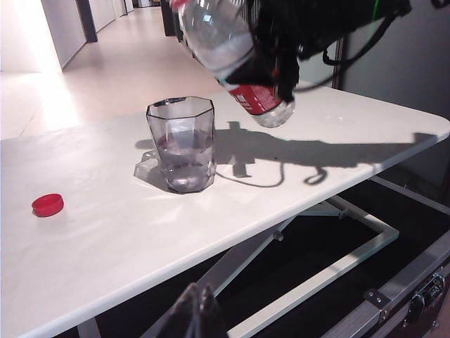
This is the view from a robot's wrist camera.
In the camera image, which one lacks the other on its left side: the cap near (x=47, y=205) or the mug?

the cap

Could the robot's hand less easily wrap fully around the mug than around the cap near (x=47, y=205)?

yes

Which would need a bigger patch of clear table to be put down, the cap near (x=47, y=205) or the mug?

the mug

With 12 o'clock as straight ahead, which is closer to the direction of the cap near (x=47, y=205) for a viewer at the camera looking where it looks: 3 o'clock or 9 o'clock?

9 o'clock

